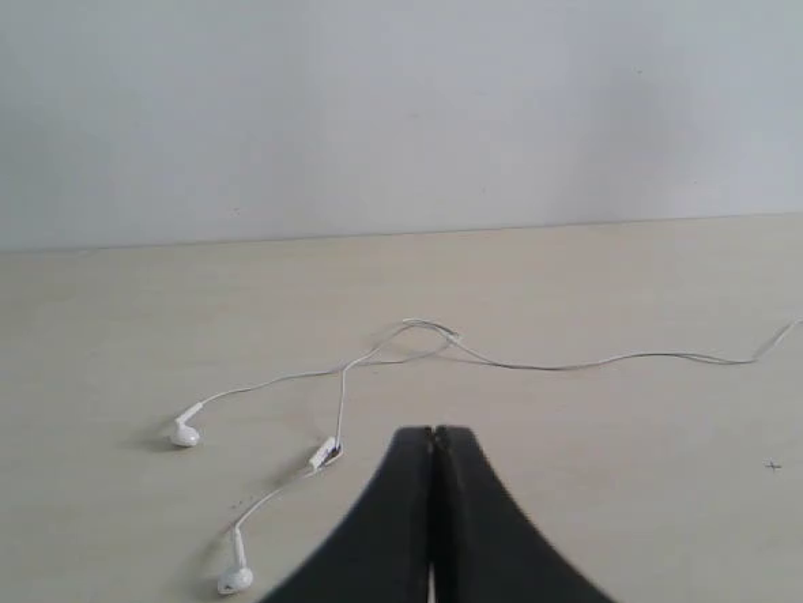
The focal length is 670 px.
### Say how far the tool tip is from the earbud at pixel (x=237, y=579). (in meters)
0.258 metres

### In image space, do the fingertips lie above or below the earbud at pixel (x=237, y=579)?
above

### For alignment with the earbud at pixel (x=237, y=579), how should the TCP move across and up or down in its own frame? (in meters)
0.098 metres to the left / 0.175 metres down

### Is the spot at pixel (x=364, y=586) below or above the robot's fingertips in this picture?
below

